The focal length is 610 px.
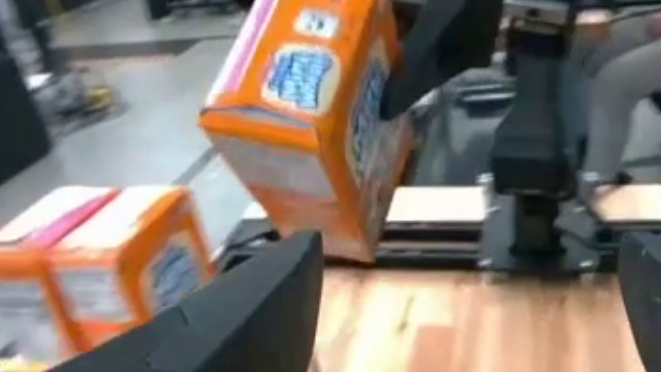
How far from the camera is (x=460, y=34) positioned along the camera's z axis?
26.5 centimetres

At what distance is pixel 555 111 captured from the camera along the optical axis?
1.867 ft

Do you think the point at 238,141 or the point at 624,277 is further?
the point at 238,141

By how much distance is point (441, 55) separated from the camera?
0.858 feet

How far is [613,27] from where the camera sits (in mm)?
1637

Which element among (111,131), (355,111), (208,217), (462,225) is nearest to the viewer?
(355,111)

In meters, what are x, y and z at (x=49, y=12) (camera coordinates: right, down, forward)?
(-2.125, -1.339, 4.920)

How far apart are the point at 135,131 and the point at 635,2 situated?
302.0 cm

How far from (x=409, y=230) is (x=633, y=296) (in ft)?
2.137

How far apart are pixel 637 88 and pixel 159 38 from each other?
462.4 centimetres

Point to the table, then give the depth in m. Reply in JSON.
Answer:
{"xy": [523, 356], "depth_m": 0.556}

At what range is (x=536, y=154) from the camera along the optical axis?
0.571 metres

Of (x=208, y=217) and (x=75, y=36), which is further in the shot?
(x=75, y=36)

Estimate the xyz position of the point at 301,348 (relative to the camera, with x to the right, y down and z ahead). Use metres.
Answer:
(-0.004, 0.025, 0.096)

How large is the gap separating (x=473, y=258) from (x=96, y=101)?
12.999ft

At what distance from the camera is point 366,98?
219 millimetres

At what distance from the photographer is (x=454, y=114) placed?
2.843 m

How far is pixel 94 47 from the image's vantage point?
5.329 m
